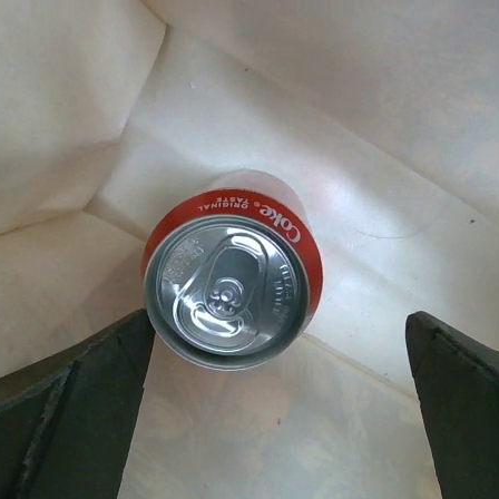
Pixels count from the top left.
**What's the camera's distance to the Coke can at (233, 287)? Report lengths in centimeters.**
13.1

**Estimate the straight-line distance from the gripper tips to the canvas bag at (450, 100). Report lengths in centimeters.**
10.7

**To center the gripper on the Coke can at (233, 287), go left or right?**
left

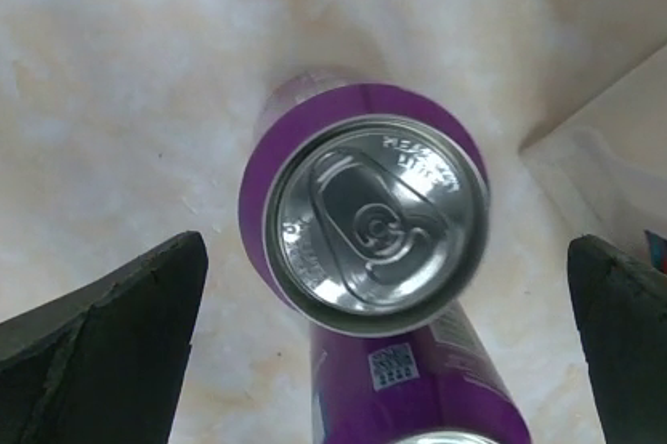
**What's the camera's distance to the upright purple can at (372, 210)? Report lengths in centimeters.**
14.7

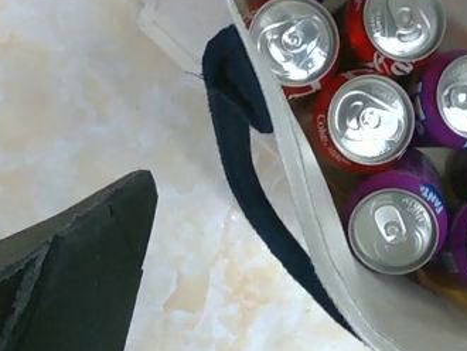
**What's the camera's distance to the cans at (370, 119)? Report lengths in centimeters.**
33.1

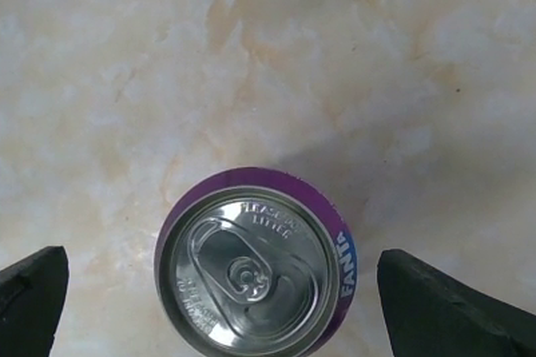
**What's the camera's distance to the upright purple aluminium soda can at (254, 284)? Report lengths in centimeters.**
15.2

